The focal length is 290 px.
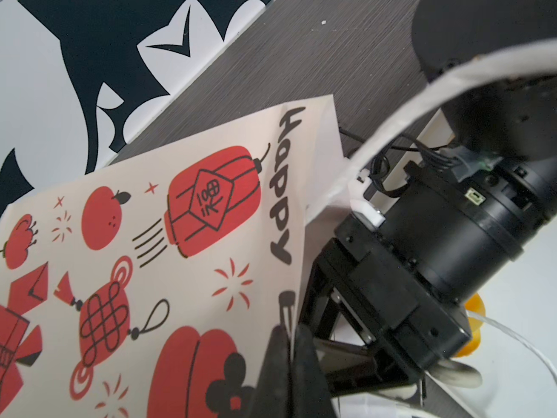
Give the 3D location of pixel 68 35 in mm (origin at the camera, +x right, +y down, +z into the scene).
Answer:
(-249, -193, 330)

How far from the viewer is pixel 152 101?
1.448ft

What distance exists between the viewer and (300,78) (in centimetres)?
37.3

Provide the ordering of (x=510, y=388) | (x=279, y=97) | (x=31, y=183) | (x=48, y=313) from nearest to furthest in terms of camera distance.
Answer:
1. (x=48, y=313)
2. (x=510, y=388)
3. (x=279, y=97)
4. (x=31, y=183)

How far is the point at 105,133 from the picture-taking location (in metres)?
0.424

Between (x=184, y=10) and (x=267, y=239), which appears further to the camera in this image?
(x=184, y=10)

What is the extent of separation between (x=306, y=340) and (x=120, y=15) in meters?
0.430

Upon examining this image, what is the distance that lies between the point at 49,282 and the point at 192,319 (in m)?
0.132

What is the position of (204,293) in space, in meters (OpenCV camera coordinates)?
(-0.035, 0.036, 0.140)

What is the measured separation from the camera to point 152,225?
176 millimetres

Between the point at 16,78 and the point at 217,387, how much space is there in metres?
0.400

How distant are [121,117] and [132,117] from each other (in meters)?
0.016

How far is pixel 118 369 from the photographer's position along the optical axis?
0.154m

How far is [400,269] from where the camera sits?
12.4 centimetres

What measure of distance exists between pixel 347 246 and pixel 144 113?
0.421m

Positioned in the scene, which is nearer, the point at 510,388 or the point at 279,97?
the point at 510,388

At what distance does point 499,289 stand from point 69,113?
516 mm

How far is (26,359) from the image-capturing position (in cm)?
19.0

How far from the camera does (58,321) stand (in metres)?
0.189

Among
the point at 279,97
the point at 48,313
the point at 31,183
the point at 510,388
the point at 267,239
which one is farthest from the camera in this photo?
the point at 31,183

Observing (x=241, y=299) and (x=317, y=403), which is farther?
(x=241, y=299)

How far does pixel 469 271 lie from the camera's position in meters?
0.130

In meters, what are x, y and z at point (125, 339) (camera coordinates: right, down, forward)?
(-0.079, 0.062, 0.158)
